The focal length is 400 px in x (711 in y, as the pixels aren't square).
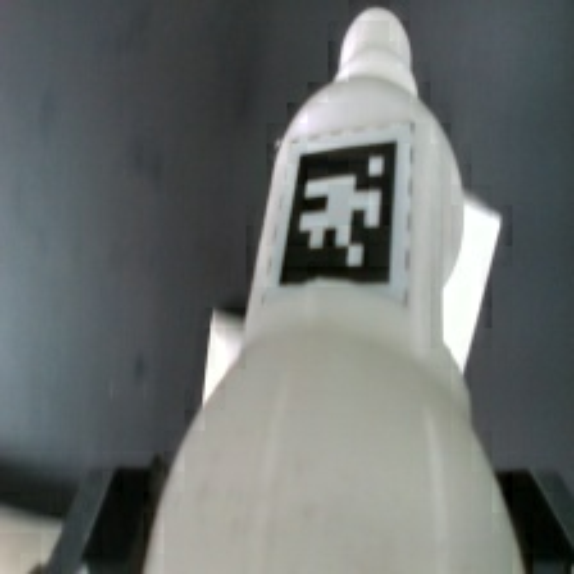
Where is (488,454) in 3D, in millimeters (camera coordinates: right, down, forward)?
(107, 53, 221)

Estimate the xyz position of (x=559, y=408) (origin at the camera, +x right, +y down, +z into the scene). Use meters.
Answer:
(0.145, 0.038, 0.218)

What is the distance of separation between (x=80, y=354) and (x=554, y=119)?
0.757 feet

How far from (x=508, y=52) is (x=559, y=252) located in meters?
0.064

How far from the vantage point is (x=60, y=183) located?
0.580ft

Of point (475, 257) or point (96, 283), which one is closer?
point (475, 257)

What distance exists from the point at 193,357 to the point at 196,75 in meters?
0.075

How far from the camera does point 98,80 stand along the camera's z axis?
0.559 ft

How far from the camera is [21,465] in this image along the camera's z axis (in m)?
0.202

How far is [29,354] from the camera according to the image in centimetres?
19.1

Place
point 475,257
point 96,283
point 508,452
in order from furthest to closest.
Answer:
point 508,452
point 96,283
point 475,257

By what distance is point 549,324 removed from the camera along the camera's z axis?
20.8 cm

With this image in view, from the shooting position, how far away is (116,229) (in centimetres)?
18.3

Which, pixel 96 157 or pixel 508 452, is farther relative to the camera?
pixel 508 452

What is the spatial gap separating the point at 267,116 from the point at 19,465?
15.7cm

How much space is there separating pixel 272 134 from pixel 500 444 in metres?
0.155

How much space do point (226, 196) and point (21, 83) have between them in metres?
0.088

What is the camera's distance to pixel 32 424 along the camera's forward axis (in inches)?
7.79

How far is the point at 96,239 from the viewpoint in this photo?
0.599 ft

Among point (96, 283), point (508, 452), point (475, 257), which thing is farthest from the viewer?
point (508, 452)

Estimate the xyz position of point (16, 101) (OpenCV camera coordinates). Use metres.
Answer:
(-0.115, -0.043, 0.169)

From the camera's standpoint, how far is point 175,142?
17.7 centimetres
